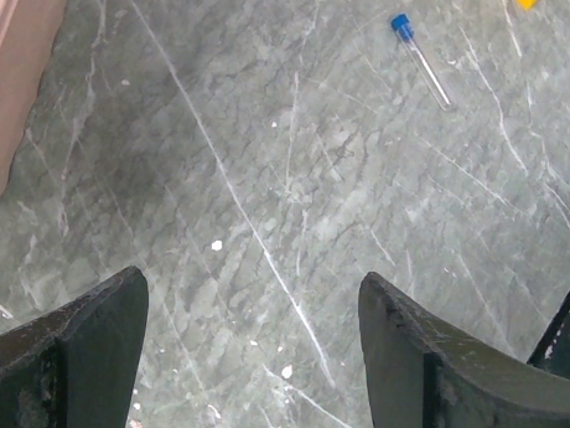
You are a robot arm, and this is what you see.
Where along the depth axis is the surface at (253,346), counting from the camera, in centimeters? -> 34.8 centimeters
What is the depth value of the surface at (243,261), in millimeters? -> 360 millimeters
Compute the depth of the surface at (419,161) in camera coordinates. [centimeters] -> 40.6 centimeters
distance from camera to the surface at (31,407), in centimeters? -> 7.8 centimeters
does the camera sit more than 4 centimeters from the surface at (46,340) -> yes
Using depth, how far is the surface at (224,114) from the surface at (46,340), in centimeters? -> 30.6 centimeters
